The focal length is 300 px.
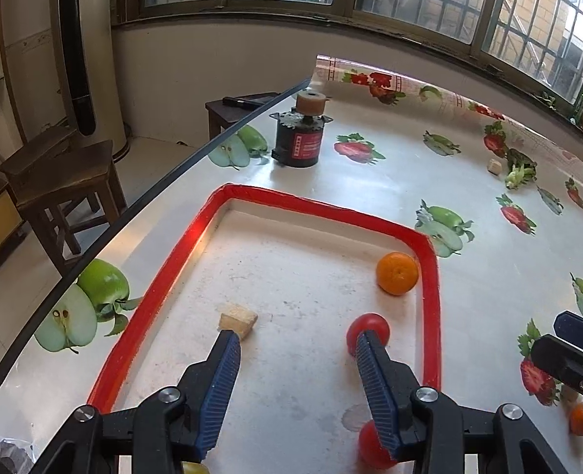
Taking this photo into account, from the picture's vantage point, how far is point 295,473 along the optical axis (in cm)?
14.1

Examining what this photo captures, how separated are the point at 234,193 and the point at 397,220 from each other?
178 millimetres

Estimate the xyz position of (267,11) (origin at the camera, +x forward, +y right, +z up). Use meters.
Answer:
(1.183, -0.122, 1.122)

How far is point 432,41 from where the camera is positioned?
105.6 cm

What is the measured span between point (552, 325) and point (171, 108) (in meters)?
1.985

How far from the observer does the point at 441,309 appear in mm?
242

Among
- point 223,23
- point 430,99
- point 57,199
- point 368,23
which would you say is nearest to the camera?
point 430,99

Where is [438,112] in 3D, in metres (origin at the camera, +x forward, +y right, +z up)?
(0.533, 0.302, 0.263)

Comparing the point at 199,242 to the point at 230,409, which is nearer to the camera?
the point at 230,409

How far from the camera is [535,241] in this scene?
0.333 meters

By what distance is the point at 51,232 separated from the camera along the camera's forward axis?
0.896 m

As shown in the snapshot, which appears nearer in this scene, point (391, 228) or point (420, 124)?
point (391, 228)

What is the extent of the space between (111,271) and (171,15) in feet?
5.605

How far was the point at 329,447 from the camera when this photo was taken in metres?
0.155

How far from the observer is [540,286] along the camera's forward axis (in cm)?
27.2

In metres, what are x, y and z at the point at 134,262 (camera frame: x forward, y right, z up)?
(0.231, -0.134, -0.019)

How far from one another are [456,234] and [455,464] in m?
0.318

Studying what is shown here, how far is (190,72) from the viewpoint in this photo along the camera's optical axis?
1461mm

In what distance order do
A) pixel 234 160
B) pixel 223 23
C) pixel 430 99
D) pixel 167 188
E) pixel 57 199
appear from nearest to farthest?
pixel 167 188 → pixel 234 160 → pixel 430 99 → pixel 57 199 → pixel 223 23

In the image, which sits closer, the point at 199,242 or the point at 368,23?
the point at 199,242

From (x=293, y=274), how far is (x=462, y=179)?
13.13 inches

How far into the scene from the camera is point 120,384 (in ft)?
0.508

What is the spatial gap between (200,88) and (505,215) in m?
1.638
